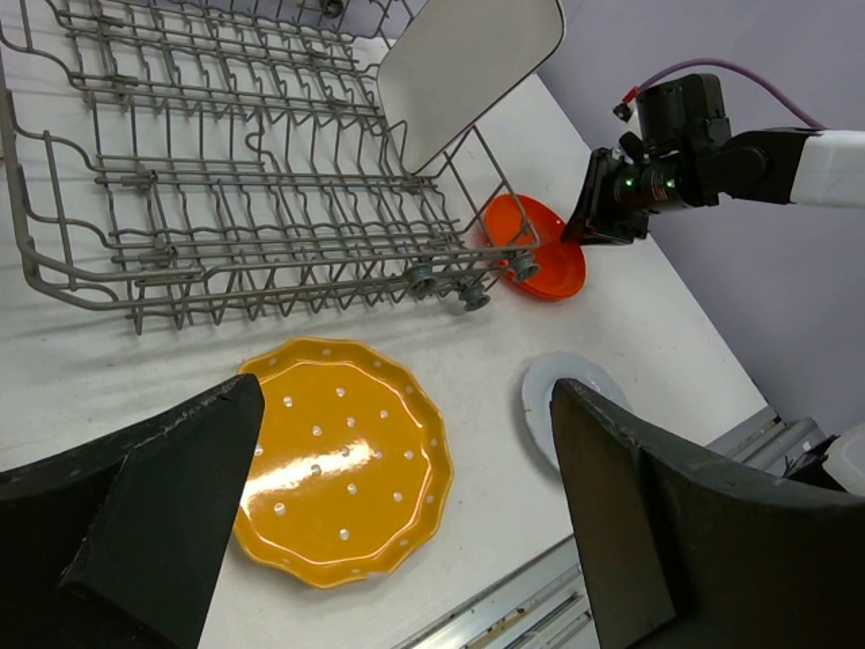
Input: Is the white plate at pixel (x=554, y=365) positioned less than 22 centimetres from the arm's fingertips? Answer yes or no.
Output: No
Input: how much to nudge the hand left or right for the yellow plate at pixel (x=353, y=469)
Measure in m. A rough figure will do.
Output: 0.05 metres left, roughly.
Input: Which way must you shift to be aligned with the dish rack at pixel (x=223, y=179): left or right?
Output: Hmm, left.
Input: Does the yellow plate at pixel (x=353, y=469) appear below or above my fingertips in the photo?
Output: The yellow plate at pixel (x=353, y=469) appears below the fingertips in the photo.
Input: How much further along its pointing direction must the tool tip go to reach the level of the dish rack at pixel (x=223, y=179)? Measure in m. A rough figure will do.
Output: About 0.35 metres along the axis.
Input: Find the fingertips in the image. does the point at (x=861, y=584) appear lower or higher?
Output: The point at (x=861, y=584) is lower in the image.
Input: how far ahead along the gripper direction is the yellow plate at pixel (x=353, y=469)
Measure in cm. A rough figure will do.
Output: The yellow plate at pixel (x=353, y=469): 10 centimetres.
